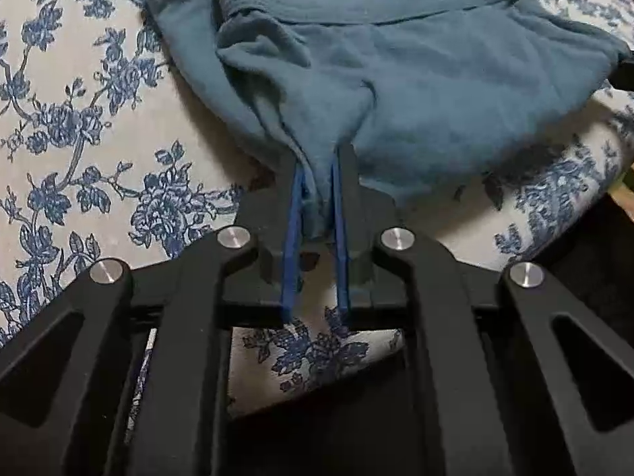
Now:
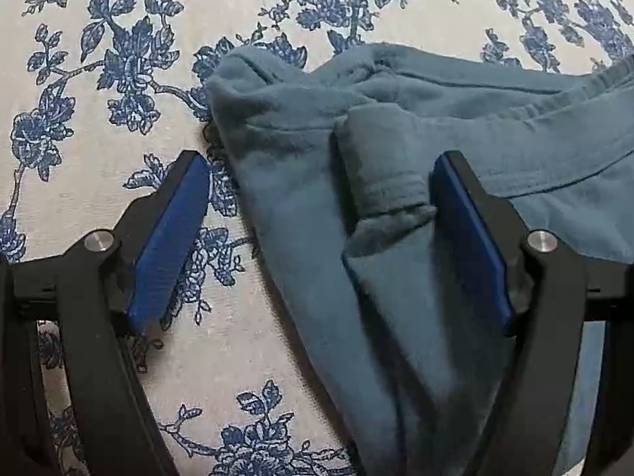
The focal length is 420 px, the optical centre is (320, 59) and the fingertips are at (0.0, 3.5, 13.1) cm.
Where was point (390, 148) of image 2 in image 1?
out of view
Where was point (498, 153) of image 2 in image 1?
out of view
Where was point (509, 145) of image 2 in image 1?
out of view
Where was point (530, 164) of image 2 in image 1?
[356, 7]
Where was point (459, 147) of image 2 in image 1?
out of view
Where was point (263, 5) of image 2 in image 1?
out of view
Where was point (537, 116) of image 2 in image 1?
out of view
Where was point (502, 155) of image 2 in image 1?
out of view
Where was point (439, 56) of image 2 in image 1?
out of view
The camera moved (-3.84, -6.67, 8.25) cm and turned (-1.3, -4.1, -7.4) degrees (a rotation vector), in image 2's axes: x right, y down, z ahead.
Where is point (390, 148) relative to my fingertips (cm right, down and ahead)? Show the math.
In image 1: out of view, so can't triangulate
Depth by eye: about 11.2 cm
Right of the camera = (x - centre x) * depth / focal length = (390 - 320) * 11.2 / 420 = 1.9 cm
Down from the camera = (y - centre y) * depth / focal length = (148 - 59) * 11.2 / 420 = 2.4 cm
Offset = (right, down, depth) - fingertips = (1.9, 2.4, 11.2) - (0.0, 3.5, 13.1) = (1.9, -1.1, -1.9) cm
Would closing now pinch that exact spot? maybe
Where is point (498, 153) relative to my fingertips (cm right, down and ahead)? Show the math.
In image 1: out of view, so can't triangulate
Depth by eye: about 14.0 cm
Right of the camera: about 6.5 cm
Down from the camera: about 3.4 cm
Offset = (right, down, depth) - fingertips = (6.5, 3.4, 14.0) - (0.0, 3.5, 13.1) = (6.5, -0.1, 0.9) cm
Would closing now pinch that exact spot? no
